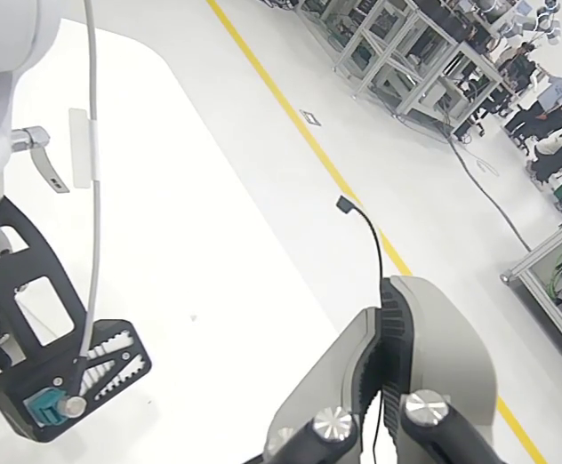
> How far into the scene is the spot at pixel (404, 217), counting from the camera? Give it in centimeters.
271.0 centimeters
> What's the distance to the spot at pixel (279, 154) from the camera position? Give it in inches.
94.3 inches
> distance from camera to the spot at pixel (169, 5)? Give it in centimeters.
289.4 centimeters
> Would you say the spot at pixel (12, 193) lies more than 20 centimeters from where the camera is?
Yes
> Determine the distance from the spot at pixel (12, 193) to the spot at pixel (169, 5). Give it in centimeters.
282.1 centimeters
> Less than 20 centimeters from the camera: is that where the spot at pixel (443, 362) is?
Yes
